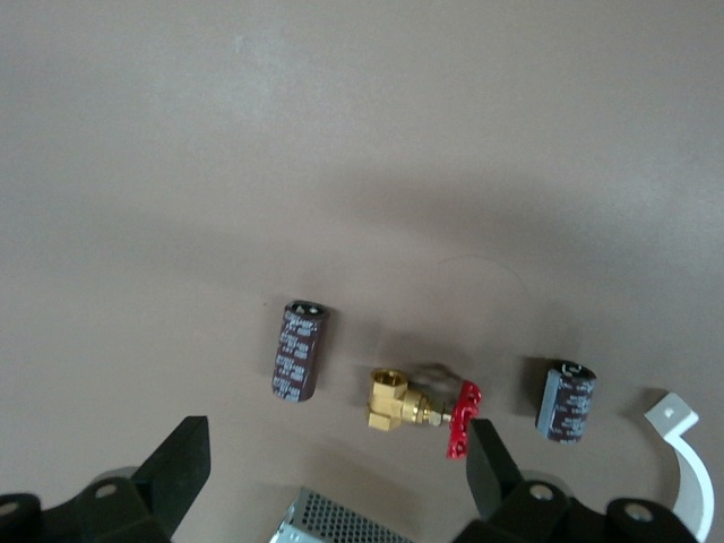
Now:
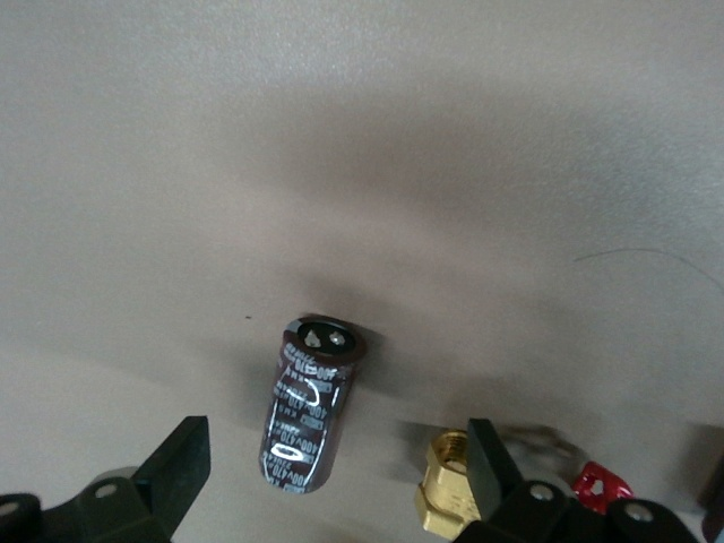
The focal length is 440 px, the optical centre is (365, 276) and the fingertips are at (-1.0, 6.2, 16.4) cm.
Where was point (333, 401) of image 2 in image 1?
[312, 342]
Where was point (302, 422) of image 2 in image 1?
[295, 355]
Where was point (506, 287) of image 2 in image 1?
[404, 279]
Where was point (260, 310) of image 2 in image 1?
[271, 299]
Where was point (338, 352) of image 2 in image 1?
[314, 314]
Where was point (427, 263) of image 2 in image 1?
[360, 267]
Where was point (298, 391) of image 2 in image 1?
[292, 337]
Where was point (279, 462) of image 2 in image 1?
[283, 382]
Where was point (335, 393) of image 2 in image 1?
[313, 336]
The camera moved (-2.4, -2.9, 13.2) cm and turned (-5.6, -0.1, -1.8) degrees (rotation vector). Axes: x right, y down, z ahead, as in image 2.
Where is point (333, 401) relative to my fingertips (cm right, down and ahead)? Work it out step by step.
Match in image 1: (312, 342)
Lens distortion: small
Without the rotation = (312, 342) rotated by (5.6, 0.1, 1.8) degrees = (312, 297)
Parallax in y = 297 - 401 = -104 px
Pixels from centre = 297 - 276 = 21 px
Depth = (focal length * move down - pixels from centre * move ahead) / parallax = (440 * (-2.9) - 21 * 13.2) / (-104) = (-1276 - 277.2) / (-104) = -1553.2 / (-104) = 14.9 cm
Right of the camera = (x - centre x) * depth / focal length = (333 - 365) * 14.9 / 440 = -1.1 cm
Down from the camera = (y - centre y) * depth / focal length = (401 - 276) * 14.9 / 440 = 4.2 cm
From the fingertips = (right, down, depth) - fingertips = (-1.1, 4.2, 14.9) - (-1.0, 6.2, 16.4) = (-0.1, -2.0, -1.5) cm
Between the fingers? no
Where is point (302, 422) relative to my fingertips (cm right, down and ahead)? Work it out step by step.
Match in image 1: (295, 355)
Lens distortion: small
Without the rotation = (295, 355) rotated by (5.6, 0.1, 1.8) degrees = (295, 309)
Parallax in y = 309 - 422 = -113 px
Pixels from centre = 309 - 276 = 33 px
Depth = (focal length * move down - pixels from centre * move ahead) / parallax = (440 * (-2.9) - 33 * 13.2) / (-113) = (-1276 - 435.6) / (-113) = -1711.6 / (-113) = 15.1 cm
Right of the camera = (x - centre x) * depth / focal length = (302 - 365) * 15.1 / 440 = -2.2 cm
Down from the camera = (y - centre y) * depth / focal length = (422 - 276) * 15.1 / 440 = 5.0 cm
From the fingertips = (right, down, depth) - fingertips = (-2.2, 5.0, 15.1) - (-1.0, 6.2, 16.4) = (-1.2, -1.2, -1.3) cm
Between the fingers? maybe
